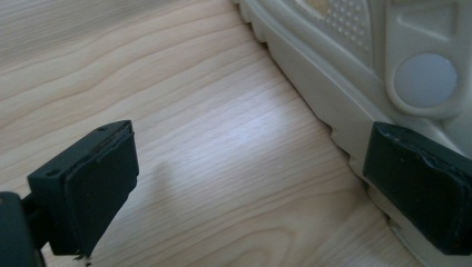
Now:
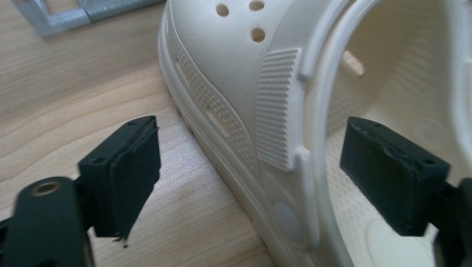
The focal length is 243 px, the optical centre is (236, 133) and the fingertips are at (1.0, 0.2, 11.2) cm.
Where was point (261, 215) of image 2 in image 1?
[365, 112]
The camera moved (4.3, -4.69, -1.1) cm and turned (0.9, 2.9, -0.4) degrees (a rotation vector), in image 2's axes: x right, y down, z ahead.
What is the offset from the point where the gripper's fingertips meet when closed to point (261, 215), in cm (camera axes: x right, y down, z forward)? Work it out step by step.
Same point in image 1: (365, 112)
Lens distortion: small
Without the rotation = (365, 112) rotated by (-0.9, -2.9, 0.4) degrees = (350, 117)
Shift in y = 117 - 215 = -98 px
Pixels from centre = 117 - 133 = -16 px
Depth = (focal length · move down - pixels from centre · move ahead) / shift = (243 · (-4.69) - (-16) · (-1.1)) / (-98) = (-1139.67 - 17.6) / (-98) = -1157.27 / (-98) = 11.8 cm
Right of the camera = (x - centre x) · depth / focal length = (261 - 236) · 11.8 / 243 = 1.2 cm
Down from the camera = (y - centre y) · depth / focal length = (215 - 133) · 11.8 / 243 = 4.0 cm
From the fingertips = (right, down, depth) - fingertips = (1.2, 4.0, 11.8) - (1.0, 0.2, 11.2) = (0.2, 3.8, 0.6) cm
Would the fingertips close on that exact spot? no
